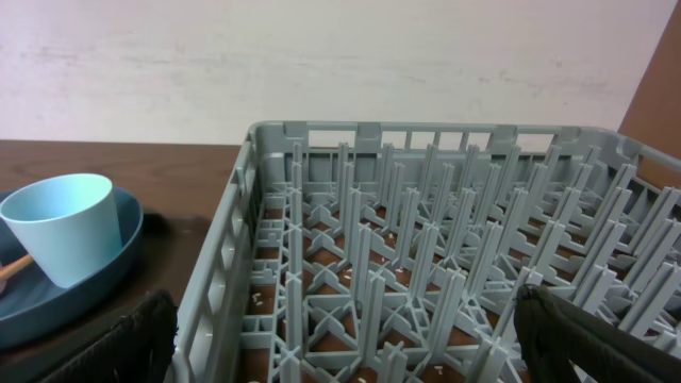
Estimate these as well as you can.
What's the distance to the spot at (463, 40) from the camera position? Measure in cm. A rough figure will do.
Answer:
Around 53 cm
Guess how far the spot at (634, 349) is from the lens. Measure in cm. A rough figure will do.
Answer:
Around 6 cm
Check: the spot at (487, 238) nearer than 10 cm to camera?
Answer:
No
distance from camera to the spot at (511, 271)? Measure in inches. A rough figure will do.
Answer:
Around 14 in
